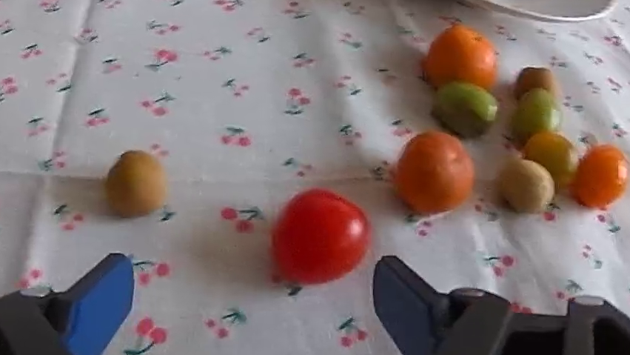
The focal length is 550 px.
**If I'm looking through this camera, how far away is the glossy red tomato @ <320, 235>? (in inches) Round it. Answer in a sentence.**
The distance between the lens and the glossy red tomato @ <320, 235> is 8 in.

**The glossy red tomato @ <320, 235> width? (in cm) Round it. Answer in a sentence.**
Measured across, the glossy red tomato @ <320, 235> comes to 4 cm.

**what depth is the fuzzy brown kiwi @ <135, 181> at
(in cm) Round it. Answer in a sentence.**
The distance between the lens and the fuzzy brown kiwi @ <135, 181> is 22 cm.

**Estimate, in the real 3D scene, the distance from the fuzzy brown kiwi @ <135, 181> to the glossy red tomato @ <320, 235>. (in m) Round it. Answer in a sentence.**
Going straight from the fuzzy brown kiwi @ <135, 181> to the glossy red tomato @ <320, 235> covers 0.08 m.

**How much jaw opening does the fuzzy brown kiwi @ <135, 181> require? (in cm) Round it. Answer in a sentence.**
The fuzzy brown kiwi @ <135, 181> is approximately 3 cm in width.

